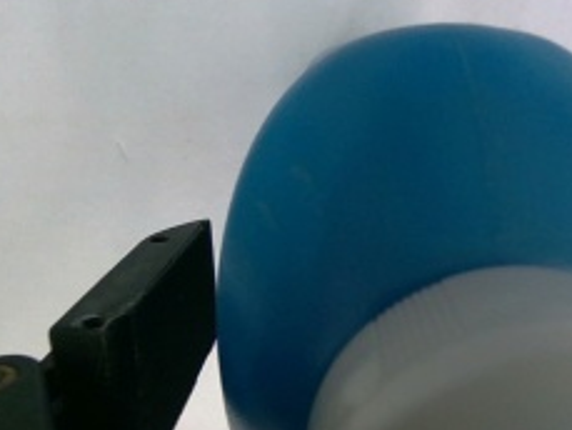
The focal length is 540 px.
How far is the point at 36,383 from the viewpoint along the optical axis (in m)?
0.073

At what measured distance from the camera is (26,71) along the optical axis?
0.212 meters

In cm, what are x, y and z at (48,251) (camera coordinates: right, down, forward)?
(-9.3, 1.4, 22.8)

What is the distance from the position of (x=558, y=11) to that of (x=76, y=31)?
17.7cm

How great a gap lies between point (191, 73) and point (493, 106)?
0.149 m

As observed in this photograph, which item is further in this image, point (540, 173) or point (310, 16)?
point (310, 16)

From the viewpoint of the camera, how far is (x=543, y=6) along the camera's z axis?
0.191 m

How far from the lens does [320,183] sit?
0.079 m

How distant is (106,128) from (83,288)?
6.6cm

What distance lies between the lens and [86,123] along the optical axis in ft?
0.704

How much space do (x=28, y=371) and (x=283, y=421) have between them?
0.035 meters

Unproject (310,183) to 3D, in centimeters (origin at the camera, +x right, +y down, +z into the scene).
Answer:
(0.4, -0.5, 7.9)

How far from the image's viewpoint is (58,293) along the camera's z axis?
0.764 feet

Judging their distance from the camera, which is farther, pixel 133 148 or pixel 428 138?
pixel 133 148

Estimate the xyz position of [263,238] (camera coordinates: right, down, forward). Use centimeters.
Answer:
(-0.3, 0.4, 8.2)

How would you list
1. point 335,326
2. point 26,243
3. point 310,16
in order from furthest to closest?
point 26,243 > point 310,16 > point 335,326

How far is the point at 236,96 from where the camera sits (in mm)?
208

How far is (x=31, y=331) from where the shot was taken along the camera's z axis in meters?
0.238

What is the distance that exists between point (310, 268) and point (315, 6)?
0.483 ft

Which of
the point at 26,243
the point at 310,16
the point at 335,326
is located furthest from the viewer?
the point at 26,243

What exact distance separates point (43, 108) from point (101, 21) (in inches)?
1.55

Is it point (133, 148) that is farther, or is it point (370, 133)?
point (133, 148)

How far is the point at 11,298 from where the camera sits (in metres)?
0.235
